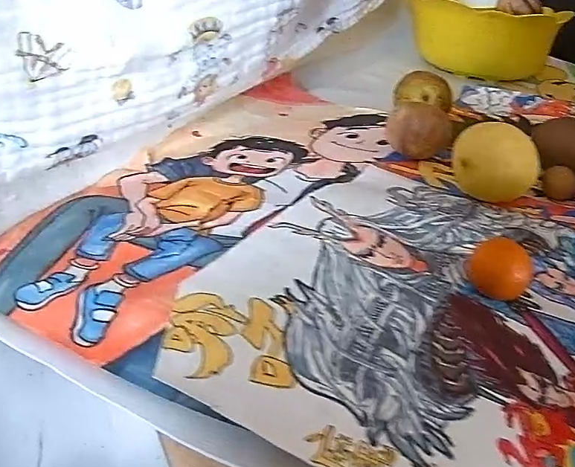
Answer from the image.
Is the small brown round fruit @ (560, 181) further back in the scene than the surface at (539, 359)? (yes/no)
=> yes
What is the Euclidean distance between the surface at (52, 242) and the small brown round fruit @ (560, 181)? In centimetres, please. Round it. Just the number.
=> 33
Determine whether the surface at (87, 120) is positioned farther from the camera than the surface at (495, 321). (yes/no)
=> yes
Report the depth value at the surface at (129, 390). In centimetres, please. Round it. Just the number.
=> 22
farther from camera: the surface at (227, 195) than the surface at (52, 242)? (yes/no)
=> yes
Need depth of the surface at (204, 44) from the camera. In centimetres, please. Round it. Just the number.
=> 37
Please compute the straight-line distance between the surface at (495, 321) and the surface at (539, 359). In centimetres, please. Round it. Just the number.
=> 3
Estimate, in the real 3D scene, the distance from the surface at (204, 44) to the surface at (87, 120). In centimetres, please. Round it. Just the number.
=> 10
